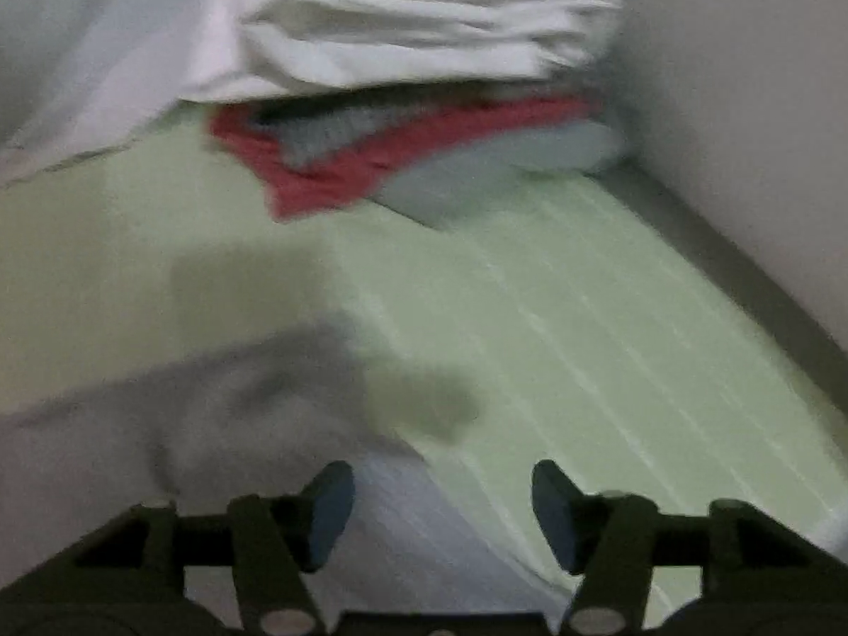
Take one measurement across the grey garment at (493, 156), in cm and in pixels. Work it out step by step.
Physical span ≈ 4.0 cm
Edge pixels: (487, 137), (505, 189)
Span in pixels = √((505 − 487)² + (189 − 137)²) = 55 px
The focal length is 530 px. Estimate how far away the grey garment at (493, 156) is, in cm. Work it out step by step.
Depth = focal length × physical span / span in pixels = 530 × 4.0 / 55 = 38.5 cm
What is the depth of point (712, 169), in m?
0.377
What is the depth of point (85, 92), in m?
0.420
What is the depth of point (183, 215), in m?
0.352
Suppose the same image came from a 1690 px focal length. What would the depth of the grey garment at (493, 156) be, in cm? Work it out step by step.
Depth = focal length × physical span / span in pixels = 1690 × 4.0 / 55 = 122.9 cm
